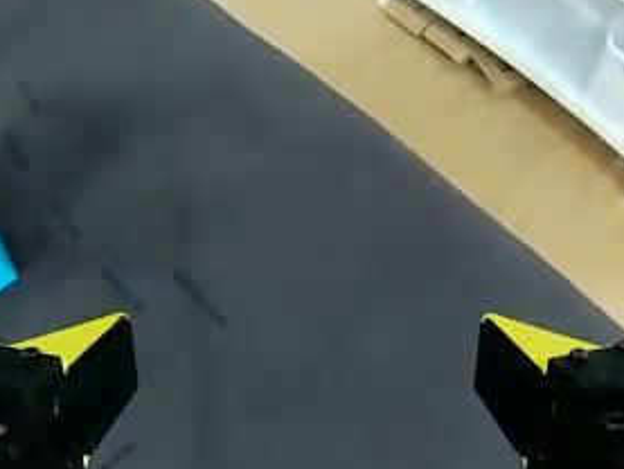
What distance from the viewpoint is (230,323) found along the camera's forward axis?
0.272 meters

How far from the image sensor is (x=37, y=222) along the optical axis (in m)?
0.280

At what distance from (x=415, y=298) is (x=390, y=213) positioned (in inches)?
2.41

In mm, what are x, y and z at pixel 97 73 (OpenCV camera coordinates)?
(-174, -124, 341)

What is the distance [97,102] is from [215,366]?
21.4 cm

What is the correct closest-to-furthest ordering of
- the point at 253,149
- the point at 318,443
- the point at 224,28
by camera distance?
1. the point at 318,443
2. the point at 253,149
3. the point at 224,28

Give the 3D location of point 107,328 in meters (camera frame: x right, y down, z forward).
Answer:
(-0.043, 0.021, 0.095)

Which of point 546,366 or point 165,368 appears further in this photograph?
point 165,368

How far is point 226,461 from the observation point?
237mm

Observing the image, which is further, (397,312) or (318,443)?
(397,312)

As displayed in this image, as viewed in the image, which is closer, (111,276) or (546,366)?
(546,366)

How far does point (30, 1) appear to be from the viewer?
37.0cm

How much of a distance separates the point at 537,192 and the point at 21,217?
4.041 feet

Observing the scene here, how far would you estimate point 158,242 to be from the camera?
288 mm

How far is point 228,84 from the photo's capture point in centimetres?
34.9

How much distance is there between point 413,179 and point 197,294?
0.167m

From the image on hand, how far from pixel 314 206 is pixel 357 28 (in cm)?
128.4

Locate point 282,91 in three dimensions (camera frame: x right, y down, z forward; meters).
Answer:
(-0.023, -0.109, 0.352)

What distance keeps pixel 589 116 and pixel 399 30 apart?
0.674m

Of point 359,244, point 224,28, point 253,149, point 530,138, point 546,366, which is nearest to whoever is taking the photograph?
point 546,366

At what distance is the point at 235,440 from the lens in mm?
243

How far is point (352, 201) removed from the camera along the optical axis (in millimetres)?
317

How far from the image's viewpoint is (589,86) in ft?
3.864
